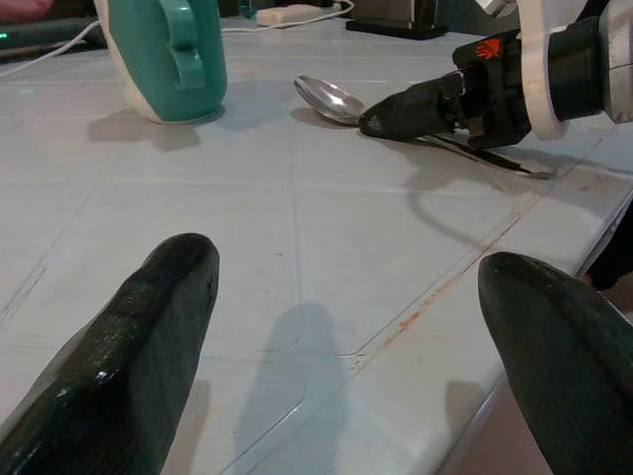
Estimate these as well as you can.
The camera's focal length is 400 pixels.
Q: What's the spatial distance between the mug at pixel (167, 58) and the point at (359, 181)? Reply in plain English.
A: 5.6 in
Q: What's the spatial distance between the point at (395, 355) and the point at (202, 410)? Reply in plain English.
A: 2.5 in
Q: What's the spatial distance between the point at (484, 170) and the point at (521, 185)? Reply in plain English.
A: 0.9 in
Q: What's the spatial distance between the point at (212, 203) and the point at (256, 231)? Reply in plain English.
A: 1.4 in
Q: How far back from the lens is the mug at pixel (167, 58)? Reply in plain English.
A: Looks like 9.7 in.
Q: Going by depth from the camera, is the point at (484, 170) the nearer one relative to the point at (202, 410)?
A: no
